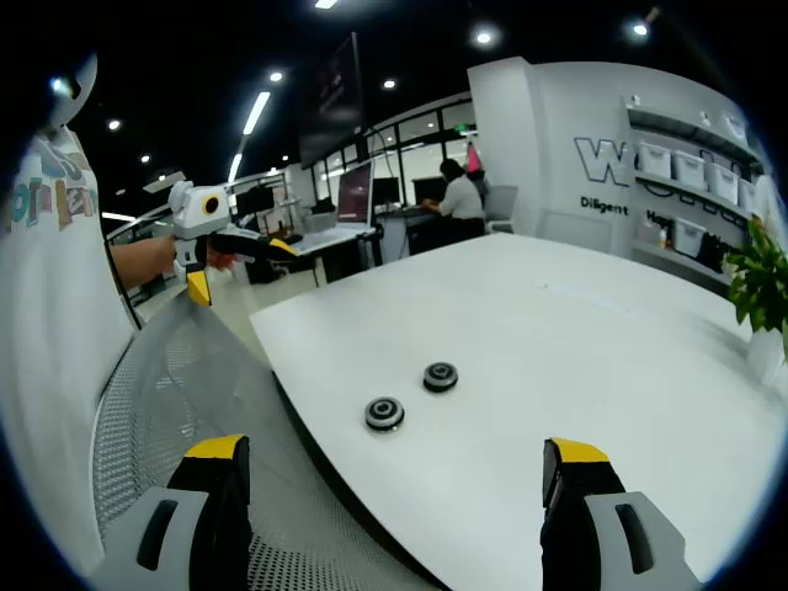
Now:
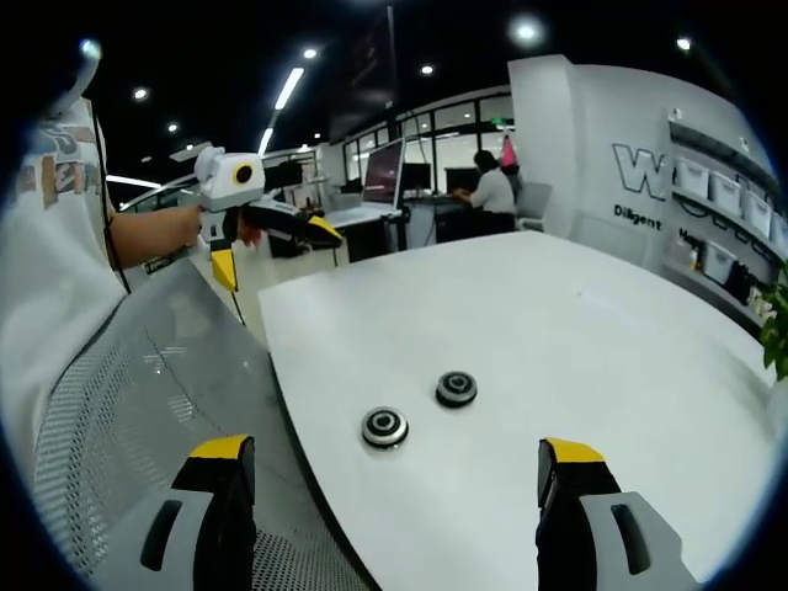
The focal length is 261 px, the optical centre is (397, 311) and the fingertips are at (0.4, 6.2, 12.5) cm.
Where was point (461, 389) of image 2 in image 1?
[443, 376]
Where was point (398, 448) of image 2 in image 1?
[397, 430]
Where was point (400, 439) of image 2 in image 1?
[398, 421]
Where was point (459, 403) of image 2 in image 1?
[443, 387]
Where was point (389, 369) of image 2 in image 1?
[380, 367]
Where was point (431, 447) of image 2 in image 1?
[424, 428]
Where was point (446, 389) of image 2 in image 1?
[431, 377]
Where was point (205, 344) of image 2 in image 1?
[213, 366]
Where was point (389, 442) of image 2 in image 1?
[389, 424]
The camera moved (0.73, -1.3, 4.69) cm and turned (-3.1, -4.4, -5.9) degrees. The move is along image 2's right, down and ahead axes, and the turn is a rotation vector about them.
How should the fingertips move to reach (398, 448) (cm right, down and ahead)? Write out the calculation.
In image 1: (397, 430)
Lens distortion: too large to triangulate
Depth ≈ 21.8 cm
Right of the camera ≈ 0.1 cm
Down from the camera ≈ 12.7 cm
Offset = (right, down, depth) - fingertips = (0.1, 12.7, 21.8) - (0.4, 6.2, 12.5) = (-0.3, 6.5, 9.3) cm
Would closing now pinch that exact spot? no
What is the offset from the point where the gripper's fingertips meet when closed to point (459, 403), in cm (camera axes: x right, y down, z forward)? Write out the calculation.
In image 1: (443, 387)
Lens distortion: too large to triangulate
Depth ≈ 25.0 cm
Right of the camera ≈ 6.4 cm
Down from the camera ≈ 9.4 cm
Offset = (right, down, depth) - fingertips = (6.4, 9.4, 25.0) - (0.4, 6.2, 12.5) = (6.0, 3.2, 12.5) cm
Would closing now pinch that exact spot? no
